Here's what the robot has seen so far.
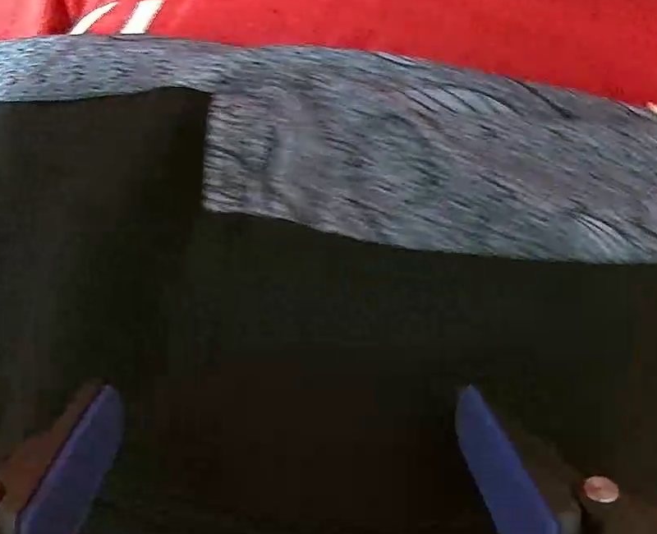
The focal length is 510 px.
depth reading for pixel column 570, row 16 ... 8.1 inches
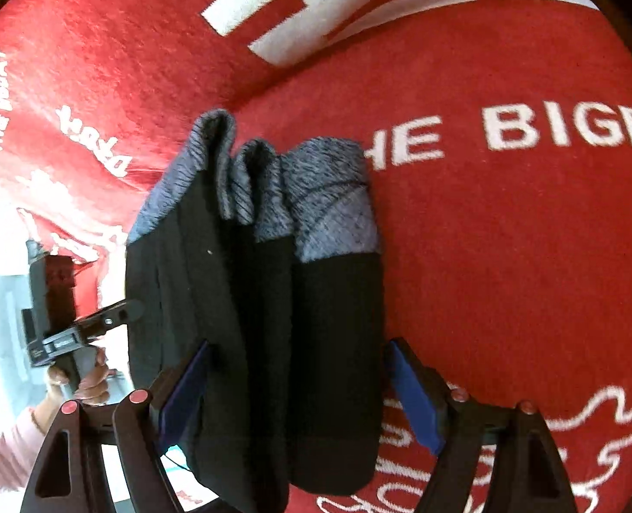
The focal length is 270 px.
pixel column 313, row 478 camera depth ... 3.5 inches
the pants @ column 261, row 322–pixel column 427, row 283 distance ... 2.9 inches
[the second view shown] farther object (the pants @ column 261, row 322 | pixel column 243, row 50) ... Pixel column 243, row 50
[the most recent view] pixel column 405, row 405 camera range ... 3.3 inches
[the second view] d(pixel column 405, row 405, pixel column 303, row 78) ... 9.0 inches
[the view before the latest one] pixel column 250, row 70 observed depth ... 6.9 inches
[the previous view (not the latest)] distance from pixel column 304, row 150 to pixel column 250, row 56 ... 1.9 inches
